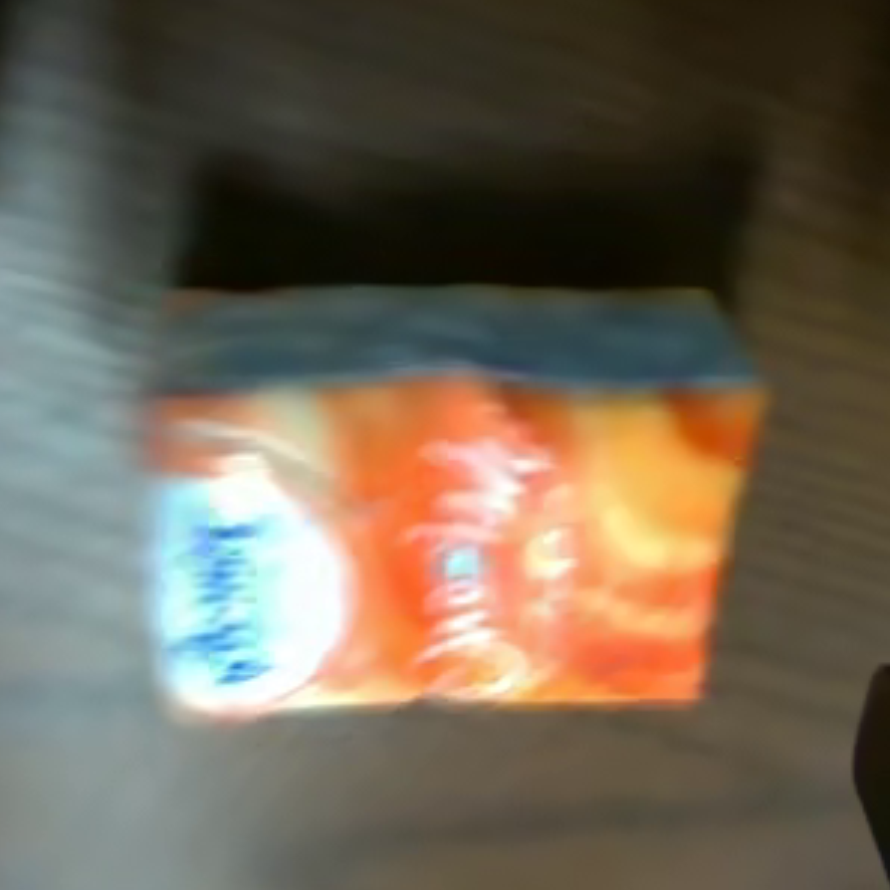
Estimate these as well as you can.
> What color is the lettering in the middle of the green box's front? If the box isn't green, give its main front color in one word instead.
Orange
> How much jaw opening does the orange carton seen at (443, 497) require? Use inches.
2.6
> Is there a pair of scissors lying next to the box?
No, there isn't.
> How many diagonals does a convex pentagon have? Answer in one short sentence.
A convex pentagon has five diagonals.
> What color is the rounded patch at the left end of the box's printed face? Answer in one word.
White
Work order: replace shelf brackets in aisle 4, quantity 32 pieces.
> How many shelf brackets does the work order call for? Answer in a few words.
32 pieces
